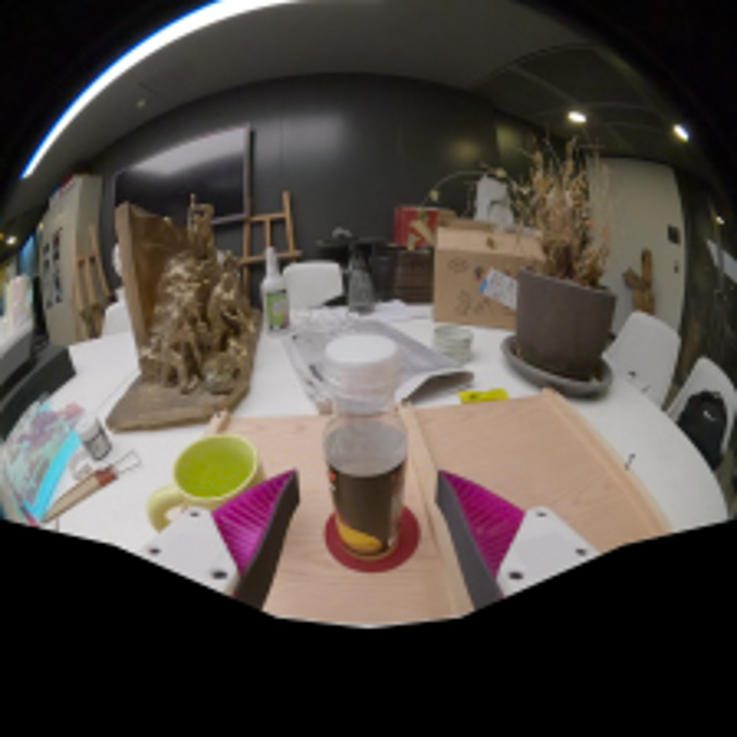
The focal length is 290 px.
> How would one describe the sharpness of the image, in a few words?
Rather soft and low in resolution.
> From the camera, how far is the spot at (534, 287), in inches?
17.2 inches.
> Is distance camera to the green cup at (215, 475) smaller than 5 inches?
No.
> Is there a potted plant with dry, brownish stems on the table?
Yes, a pot holding dry, brownish stems stands on the table.
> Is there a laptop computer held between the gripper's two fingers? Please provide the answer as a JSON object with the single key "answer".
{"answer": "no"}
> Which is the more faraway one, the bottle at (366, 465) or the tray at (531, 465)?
The tray.
